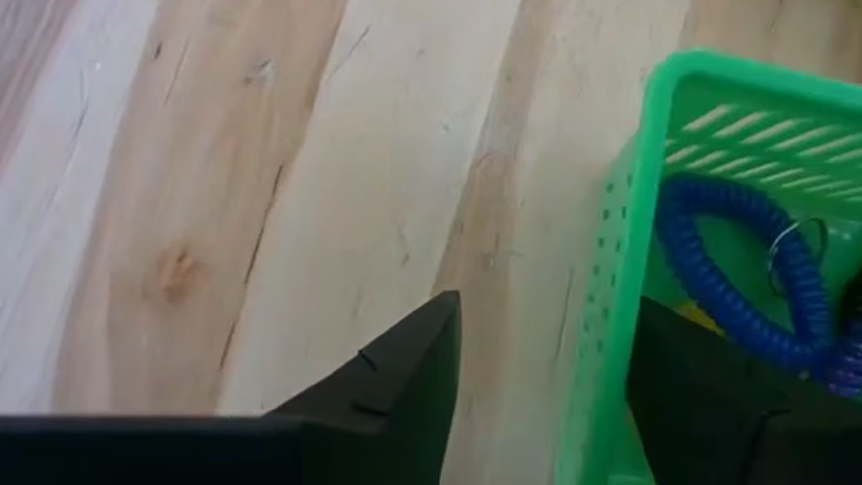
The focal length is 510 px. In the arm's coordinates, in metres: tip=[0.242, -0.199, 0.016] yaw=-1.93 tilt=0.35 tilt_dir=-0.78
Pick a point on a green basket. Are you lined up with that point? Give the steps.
Green basket: pixel (726, 120)
Going straight down, the gripper lands at: (515, 285)
Offset right in the picture ~ 0.035 m
Offset up in the picture ~ 0.040 m
Picture right, in the arm's axes = (cos(yaw), sin(yaw)) = (cos(-1.93), sin(-1.93)) = (-0.352, -0.936)
Picture up, in the arm's axes = (-sin(yaw), cos(yaw)) = (0.936, -0.352)
Move = offset right * picture right + offset up * picture up = 0.035 * (-0.352, -0.936) + 0.040 * (0.936, -0.352) = (0.025, -0.047) m
New position = tip + move = (0.242, -0.199) + (0.025, -0.047) = (0.267, -0.246) m
Distance to move = sqrt(0.025**2 + (-0.047)**2) = 0.053 m
Lined up (within 0.02 m)? 0.053 >= 0.02, so no
